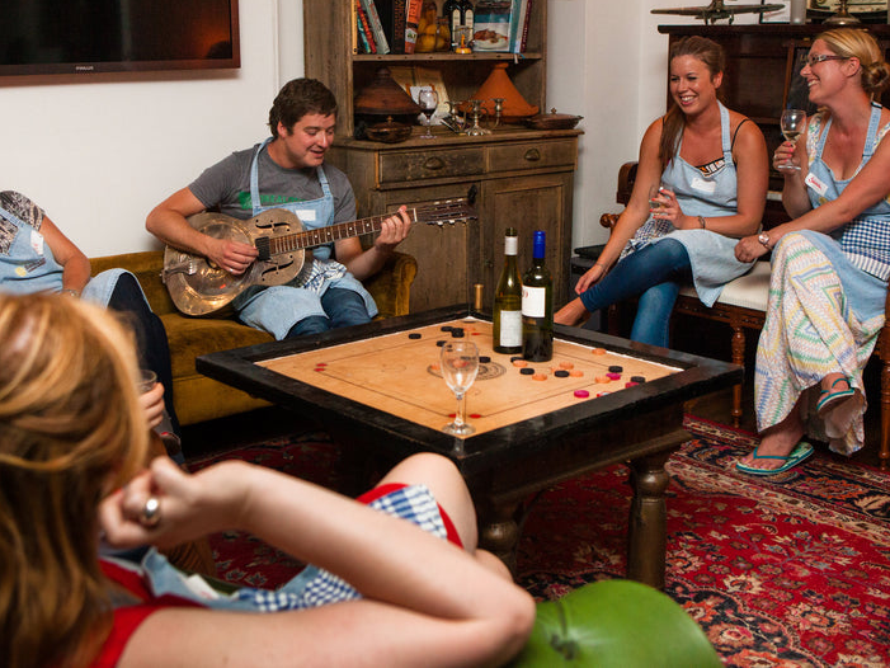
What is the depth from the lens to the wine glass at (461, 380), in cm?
203.1
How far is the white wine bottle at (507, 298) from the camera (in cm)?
258.6
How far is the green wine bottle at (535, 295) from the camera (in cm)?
251.0
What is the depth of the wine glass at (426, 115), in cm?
456.2
